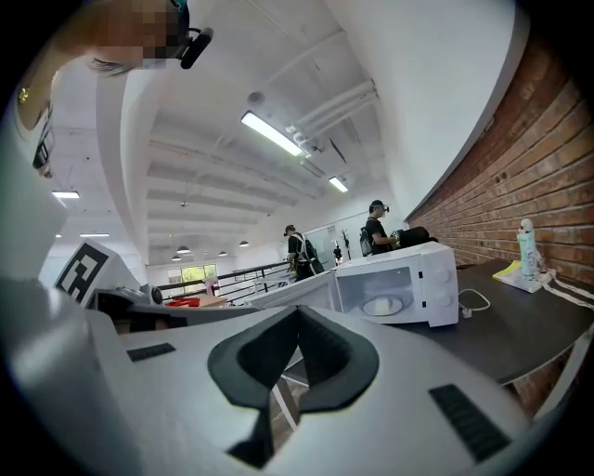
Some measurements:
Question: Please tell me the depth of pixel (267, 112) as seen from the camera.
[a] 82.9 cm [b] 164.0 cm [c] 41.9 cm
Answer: [b]

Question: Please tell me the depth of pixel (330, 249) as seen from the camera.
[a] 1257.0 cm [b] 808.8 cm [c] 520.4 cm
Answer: [c]

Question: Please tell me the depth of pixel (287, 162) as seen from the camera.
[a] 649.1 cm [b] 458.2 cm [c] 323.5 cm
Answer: [c]

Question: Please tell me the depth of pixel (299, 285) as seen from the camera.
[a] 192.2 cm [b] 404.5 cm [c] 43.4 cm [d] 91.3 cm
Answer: [c]

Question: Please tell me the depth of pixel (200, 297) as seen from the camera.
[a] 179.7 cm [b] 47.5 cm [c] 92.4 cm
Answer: [a]

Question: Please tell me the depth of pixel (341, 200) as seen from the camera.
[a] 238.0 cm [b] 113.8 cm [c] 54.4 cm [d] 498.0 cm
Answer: [d]

